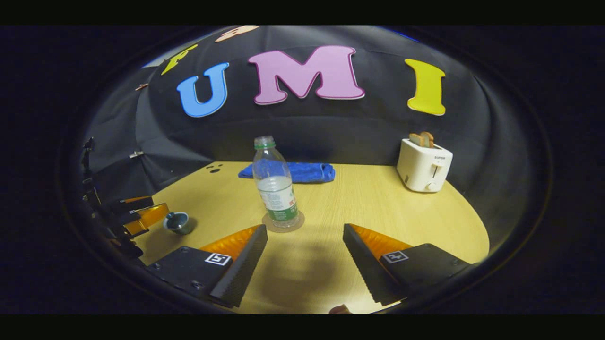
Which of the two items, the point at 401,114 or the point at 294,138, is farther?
the point at 294,138

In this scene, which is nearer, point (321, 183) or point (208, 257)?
point (208, 257)

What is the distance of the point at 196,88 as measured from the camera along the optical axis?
1.407ft

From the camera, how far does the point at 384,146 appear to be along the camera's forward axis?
1.606 ft

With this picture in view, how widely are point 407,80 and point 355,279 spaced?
0.584 m

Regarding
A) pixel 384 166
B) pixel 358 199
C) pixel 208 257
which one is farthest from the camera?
pixel 384 166

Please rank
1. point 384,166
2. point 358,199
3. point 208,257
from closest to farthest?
1. point 208,257
2. point 358,199
3. point 384,166

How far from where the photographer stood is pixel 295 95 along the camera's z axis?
0.428 m

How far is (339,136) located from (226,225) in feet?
1.551

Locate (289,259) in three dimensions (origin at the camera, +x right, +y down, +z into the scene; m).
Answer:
(-0.022, 0.163, 0.219)

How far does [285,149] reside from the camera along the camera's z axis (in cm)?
59.8

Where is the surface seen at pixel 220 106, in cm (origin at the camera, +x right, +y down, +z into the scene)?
(-33.1, -30.5, 48.7)

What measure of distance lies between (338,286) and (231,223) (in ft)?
0.923

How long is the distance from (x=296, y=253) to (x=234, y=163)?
2.215 feet

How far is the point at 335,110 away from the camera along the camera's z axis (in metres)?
0.443

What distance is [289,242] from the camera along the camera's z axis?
0.837 ft

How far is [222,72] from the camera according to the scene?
385mm

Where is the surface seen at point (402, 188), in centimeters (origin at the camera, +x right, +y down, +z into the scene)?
(29.6, 4.8, 38.0)

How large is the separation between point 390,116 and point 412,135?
10.4 centimetres

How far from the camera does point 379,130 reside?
453 mm

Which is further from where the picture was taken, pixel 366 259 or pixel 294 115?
pixel 294 115

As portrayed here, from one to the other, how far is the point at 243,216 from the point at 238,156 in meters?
0.450

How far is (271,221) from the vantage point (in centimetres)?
31.5
